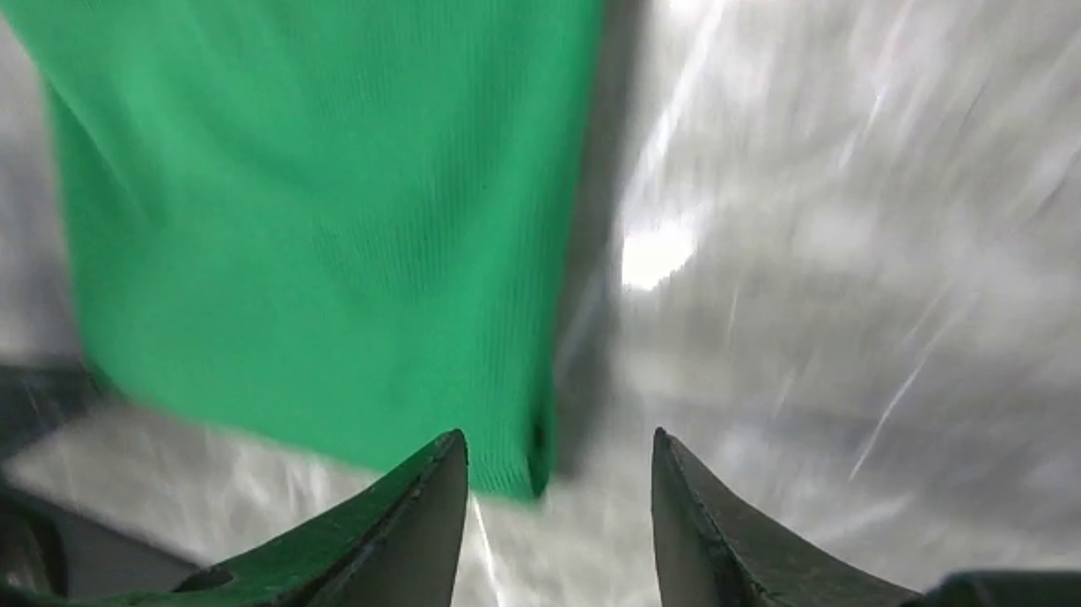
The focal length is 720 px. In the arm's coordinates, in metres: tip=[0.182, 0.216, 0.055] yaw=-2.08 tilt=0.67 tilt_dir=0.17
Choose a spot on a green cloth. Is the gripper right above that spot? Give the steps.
Green cloth: pixel (320, 121)
Going straight down, the gripper lands at: (641, 375)
Offset right in the picture ≈ -0.080 m
Offset up in the picture ≈ 0.062 m
Picture right, in the arm's axes = (cos(yaw), sin(yaw)) = (cos(-2.08), sin(-2.08)) = (-0.487, -0.873)
Picture up, in the arm's axes = (-sin(yaw), cos(yaw)) = (0.873, -0.487)
Move = offset right * picture right + offset up * picture up = -0.080 * (-0.487, -0.873) + 0.062 * (0.873, -0.487) = (0.093, 0.040) m
Target = tip + move = (0.182, 0.216) + (0.093, 0.040) = (0.275, 0.256) m
Distance to move = sqrt(0.093^2 + 0.040^2) = 0.101 m
Lined up (within 0.02 m)? 0.101 >= 0.02, so no
